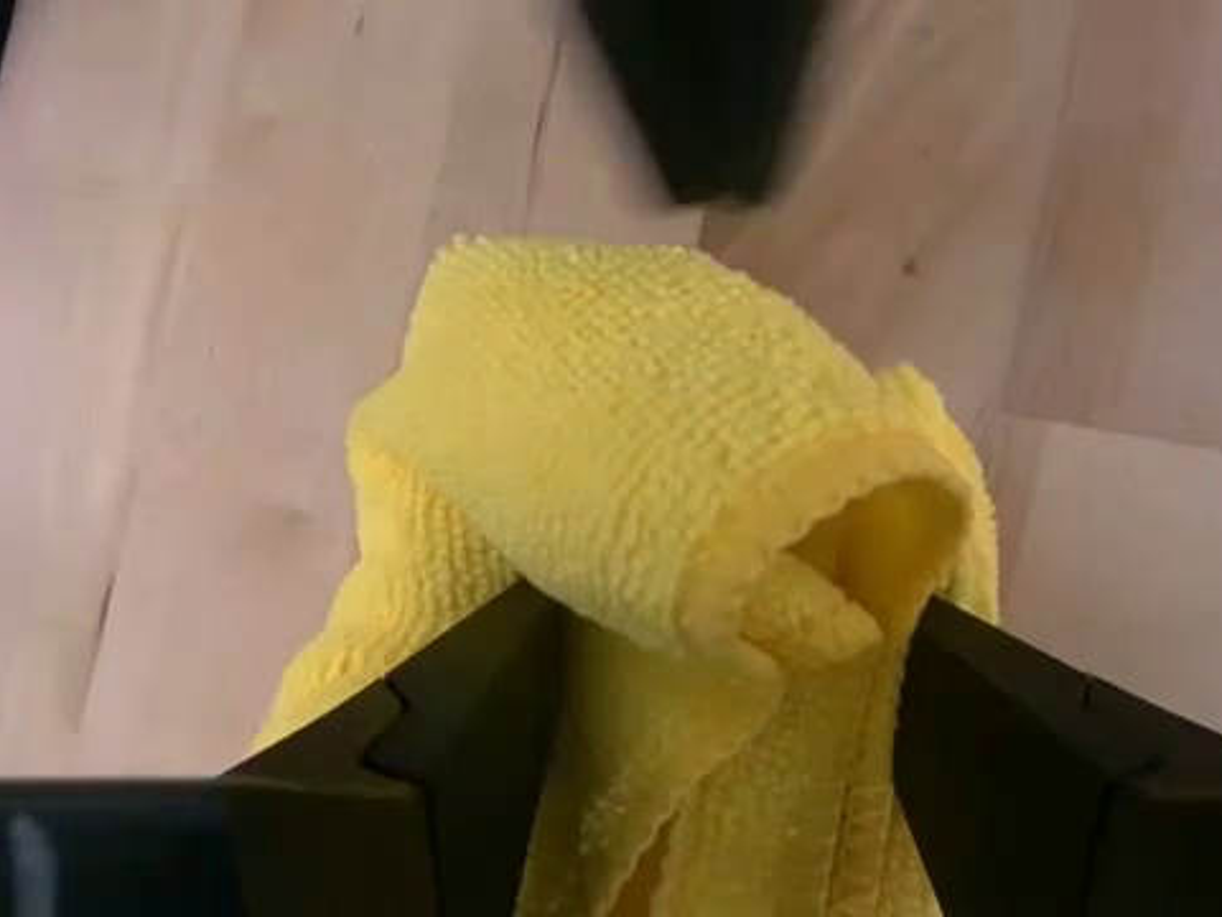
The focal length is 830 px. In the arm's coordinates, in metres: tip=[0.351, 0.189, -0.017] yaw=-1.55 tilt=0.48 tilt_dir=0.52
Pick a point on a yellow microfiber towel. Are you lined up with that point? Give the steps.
Yellow microfiber towel: pixel (675, 513)
Spot straight below the gripper: (727, 603)
Error right in the picture ≈ 0.001 m
Error up in the picture ≈ 0.012 m
Picture right, in the arm's axes = (cos(yaw), sin(yaw)) = (cos(-1.55), sin(-1.55)) = (0.021, -1.000)
Picture up, in the arm's axes = (-sin(yaw), cos(yaw)) = (1.000, 0.021)
Move = error right × picture right + error up × picture up = 0.001 × (0.021, -1.000) + 0.012 × (1.000, 0.021) = (0.012, -0.001) m
Target = tip + move = (0.351, 0.189) + (0.012, -0.001) = (0.363, 0.188) m
Length of the move = √(0.012² + (-0.001)²) = 0.012 m
Lined up (within 0.02 m)? 0.012 < 0.02, so yes
